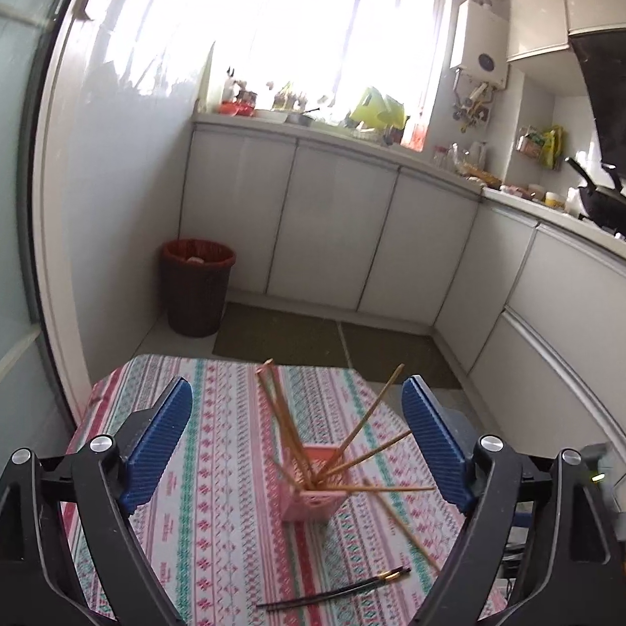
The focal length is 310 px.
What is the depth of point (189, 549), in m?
0.271
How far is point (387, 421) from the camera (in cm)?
56.4
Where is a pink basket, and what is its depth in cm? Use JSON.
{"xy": [297, 506], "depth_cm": 31.7}
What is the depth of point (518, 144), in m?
1.181
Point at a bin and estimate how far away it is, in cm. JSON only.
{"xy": [196, 267], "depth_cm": 94.8}
